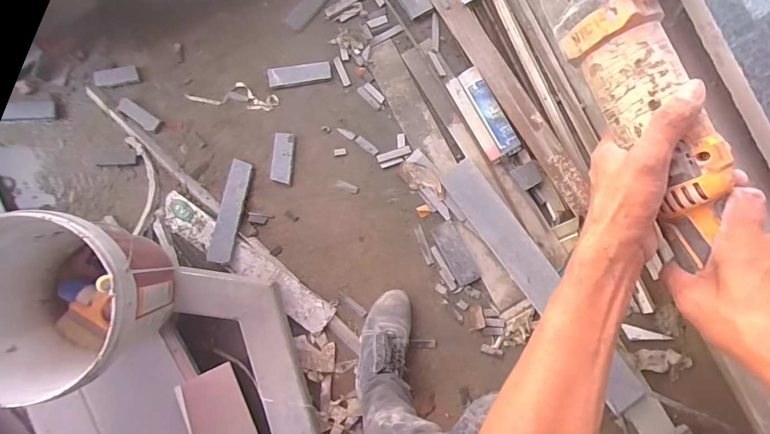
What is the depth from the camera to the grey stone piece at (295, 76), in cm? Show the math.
Edges: (268, 79), (331, 70)
Actual size parallel to the image plane ≈ 17.3 cm
Size in the image = √((331 − 268)² + (79 − 70)²) = 64 px
Focal length ≈ 410 px
Depth = focal length × actual size ÷ size in the image = 410 × 17.3 ÷ 64 = 110.8 cm
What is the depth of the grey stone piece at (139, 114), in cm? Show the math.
Edges: (118, 102), (159, 128)
Actual size parallel to the image plane ≈ 12.7 cm
Size in the image = √((159 − 118)² + (128 − 102)²) = 49 px
Depth = focal length × actual size ÷ size in the image = 410 × 12.7 ÷ 49 = 106.3 cm
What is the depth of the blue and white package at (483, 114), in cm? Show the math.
Edges: (460, 73), (509, 155)
Actual size parallel to the image plane ≈ 25.4 cm
Size in the image = √((509 − 460)² + (155 − 73)²) = 96 px
Depth = focal length × actual size ÷ size in the image = 410 × 25.4 ÷ 96 = 108.5 cm
